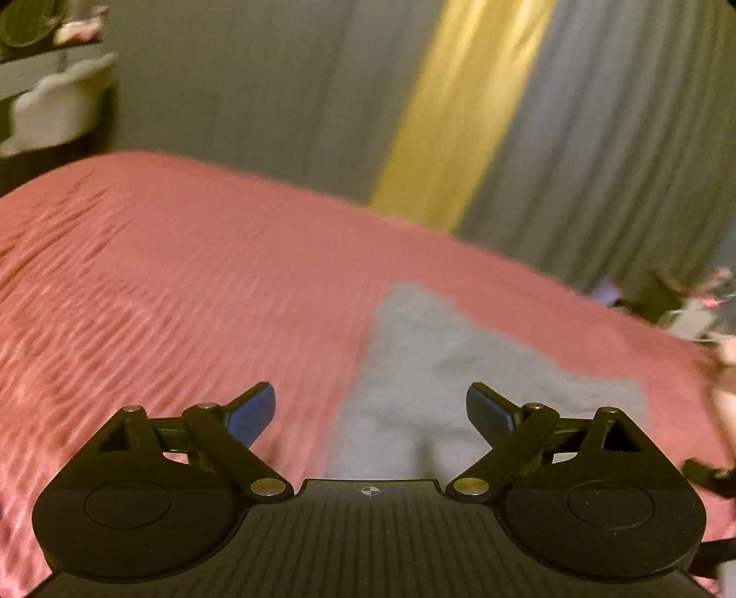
Query: So how far away from us is the yellow strip in this picture in meters? If it isn't there, say "missing".
Result: Measured from the camera, the yellow strip is 0.96m away.
Query: the depth at the point at (401, 144) in meters?
Result: Looking through the camera, the point at (401, 144) is about 1.05m away.
